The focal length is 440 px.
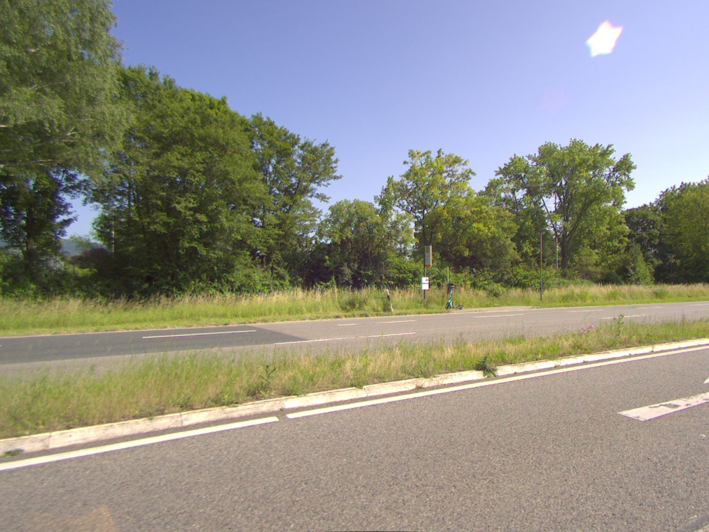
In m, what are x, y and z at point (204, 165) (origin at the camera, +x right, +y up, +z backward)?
(-8.31, 5.36, -24.78)

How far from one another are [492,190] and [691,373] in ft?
129

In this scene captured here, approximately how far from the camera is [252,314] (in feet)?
61.5

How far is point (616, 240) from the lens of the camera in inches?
2573

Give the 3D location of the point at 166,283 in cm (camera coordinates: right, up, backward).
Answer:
(-1084, -96, -2588)

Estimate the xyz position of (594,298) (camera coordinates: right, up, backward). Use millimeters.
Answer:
(16779, -2176, -29580)

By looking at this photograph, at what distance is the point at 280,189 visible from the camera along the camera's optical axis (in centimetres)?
3312

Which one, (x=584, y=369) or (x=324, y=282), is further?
(x=324, y=282)

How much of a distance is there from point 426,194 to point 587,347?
108 ft

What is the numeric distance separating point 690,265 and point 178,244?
51.9 metres

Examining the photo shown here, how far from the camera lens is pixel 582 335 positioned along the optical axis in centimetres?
854

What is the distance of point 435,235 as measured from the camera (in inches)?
1565

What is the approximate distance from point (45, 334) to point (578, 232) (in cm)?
5198

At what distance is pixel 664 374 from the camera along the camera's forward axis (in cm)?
613

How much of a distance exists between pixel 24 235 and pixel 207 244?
399 inches

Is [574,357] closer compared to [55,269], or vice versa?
[574,357]

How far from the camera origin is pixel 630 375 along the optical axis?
6.05 meters

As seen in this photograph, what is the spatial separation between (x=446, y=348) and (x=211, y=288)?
70.6ft

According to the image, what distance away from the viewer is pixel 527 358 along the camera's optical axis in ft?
22.1

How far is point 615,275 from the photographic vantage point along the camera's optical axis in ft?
170

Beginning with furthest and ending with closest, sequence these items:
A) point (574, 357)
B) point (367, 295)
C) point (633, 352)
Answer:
point (367, 295)
point (633, 352)
point (574, 357)

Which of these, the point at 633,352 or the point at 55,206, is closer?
the point at 633,352

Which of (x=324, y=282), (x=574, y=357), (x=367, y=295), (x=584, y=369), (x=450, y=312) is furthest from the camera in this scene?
(x=324, y=282)
